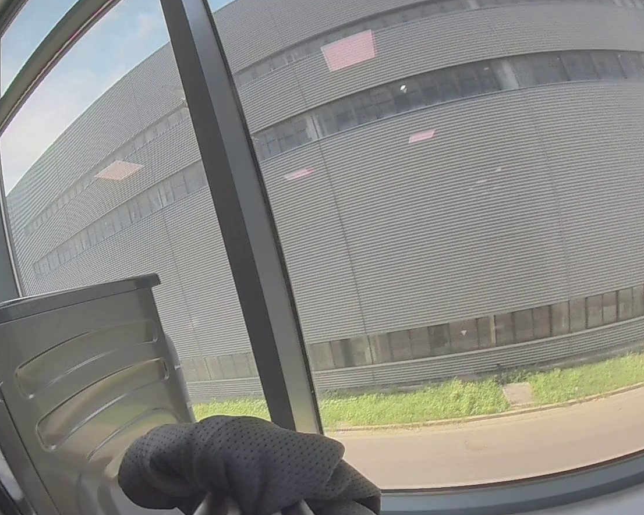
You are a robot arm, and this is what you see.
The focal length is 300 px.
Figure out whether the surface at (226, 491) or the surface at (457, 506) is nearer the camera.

the surface at (226, 491)

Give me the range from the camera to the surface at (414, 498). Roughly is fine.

718 mm

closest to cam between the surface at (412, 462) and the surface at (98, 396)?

the surface at (98, 396)

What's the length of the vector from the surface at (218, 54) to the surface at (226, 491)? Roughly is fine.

952 mm

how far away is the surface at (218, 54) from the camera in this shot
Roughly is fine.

738 mm

